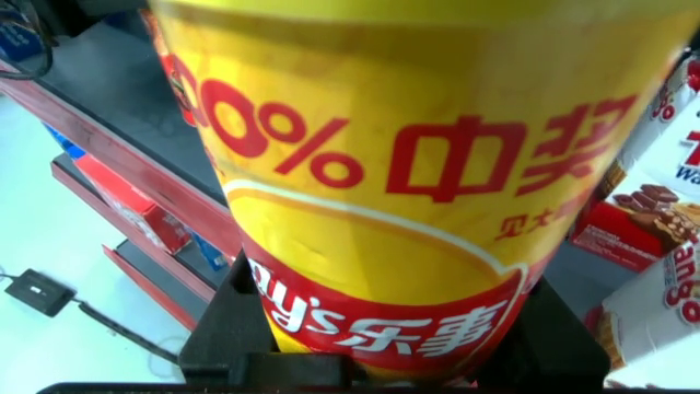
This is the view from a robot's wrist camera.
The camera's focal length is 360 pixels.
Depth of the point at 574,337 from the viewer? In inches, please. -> 2.9 inches.
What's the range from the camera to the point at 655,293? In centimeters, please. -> 12.2 centimeters.
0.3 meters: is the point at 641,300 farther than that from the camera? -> No.
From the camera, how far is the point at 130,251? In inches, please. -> 40.5 inches.
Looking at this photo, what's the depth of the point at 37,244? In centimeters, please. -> 120.4 centimeters.
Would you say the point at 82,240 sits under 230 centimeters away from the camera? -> Yes.
